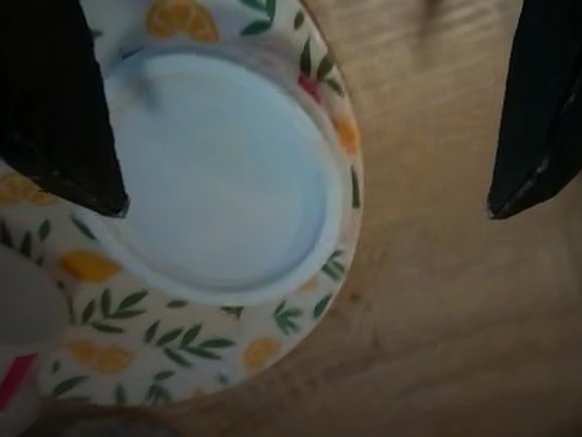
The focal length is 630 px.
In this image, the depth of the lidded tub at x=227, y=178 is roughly 14.8 cm.
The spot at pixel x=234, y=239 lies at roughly 15.5 cm from the camera.
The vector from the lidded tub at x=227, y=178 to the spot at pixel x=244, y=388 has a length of 11.4 cm.
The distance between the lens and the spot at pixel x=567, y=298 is 20.8 cm.
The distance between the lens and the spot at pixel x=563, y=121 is 7.3 cm.
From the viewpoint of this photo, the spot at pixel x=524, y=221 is 19.5 cm away.
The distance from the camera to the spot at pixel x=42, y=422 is 25.0 cm.
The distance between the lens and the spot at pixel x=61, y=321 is 18.9 cm.
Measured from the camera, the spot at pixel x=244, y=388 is 23.5 cm away.
